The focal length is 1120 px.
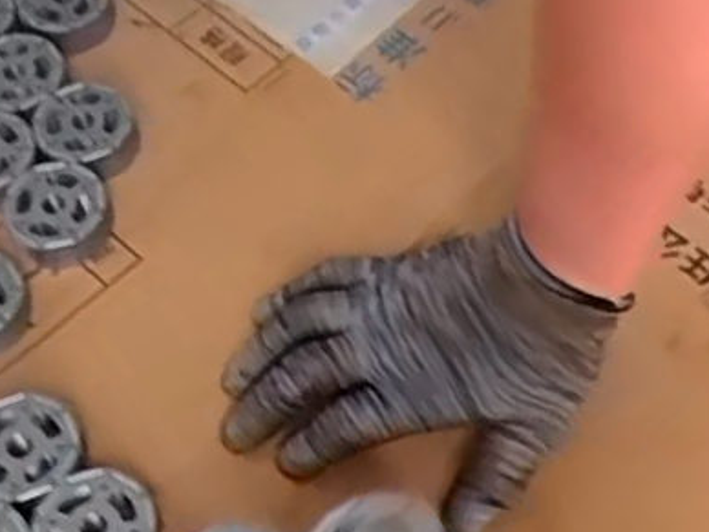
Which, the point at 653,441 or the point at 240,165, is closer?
the point at 653,441

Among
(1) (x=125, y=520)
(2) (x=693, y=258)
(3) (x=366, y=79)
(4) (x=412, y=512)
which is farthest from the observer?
(3) (x=366, y=79)

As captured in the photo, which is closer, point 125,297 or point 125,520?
point 125,520

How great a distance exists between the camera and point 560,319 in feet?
1.65

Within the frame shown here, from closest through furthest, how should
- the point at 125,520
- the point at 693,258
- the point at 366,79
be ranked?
the point at 125,520
the point at 693,258
the point at 366,79

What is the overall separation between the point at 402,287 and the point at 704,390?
157mm

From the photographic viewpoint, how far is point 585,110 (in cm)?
38.7

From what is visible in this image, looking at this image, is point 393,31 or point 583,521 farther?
point 393,31

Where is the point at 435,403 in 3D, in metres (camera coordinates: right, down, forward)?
(0.036, 0.060, 0.491)

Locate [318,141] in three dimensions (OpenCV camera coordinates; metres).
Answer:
(-0.019, -0.068, 0.624)

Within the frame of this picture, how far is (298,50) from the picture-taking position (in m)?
0.64

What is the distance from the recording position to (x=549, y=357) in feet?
1.63

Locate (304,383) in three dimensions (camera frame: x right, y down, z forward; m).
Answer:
(-0.022, 0.052, 0.500)

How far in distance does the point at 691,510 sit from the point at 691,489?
0.01 m

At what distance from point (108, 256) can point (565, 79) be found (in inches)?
11.22

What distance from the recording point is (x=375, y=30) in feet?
2.15

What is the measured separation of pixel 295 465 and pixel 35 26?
0.29 metres

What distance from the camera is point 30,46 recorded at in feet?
2.04

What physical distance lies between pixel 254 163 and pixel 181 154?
0.129ft

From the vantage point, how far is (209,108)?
2.033 feet

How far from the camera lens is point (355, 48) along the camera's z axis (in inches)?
25.47

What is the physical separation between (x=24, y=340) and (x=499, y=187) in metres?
0.25

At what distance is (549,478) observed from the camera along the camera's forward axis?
52.0cm
